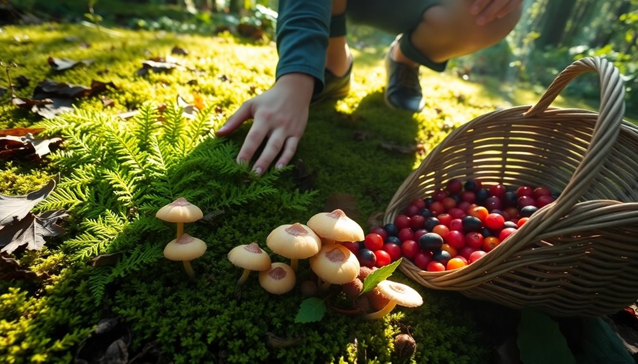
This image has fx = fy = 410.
[request] Length of the mushroom cap at (336, 226) (longest side) in inches? Tell me briefly.
[reply] I'd put the mushroom cap at (336, 226) at 2.5 inches.
[request] depth of the basket handle
In inches, please. Tell me briefly.
[reply] Around 16.3 inches.
[request] How long is the cluster of mushrooms at (319, 258) in actual size in inches? Tell me briefly.
[reply] Roughly 8.2 inches.
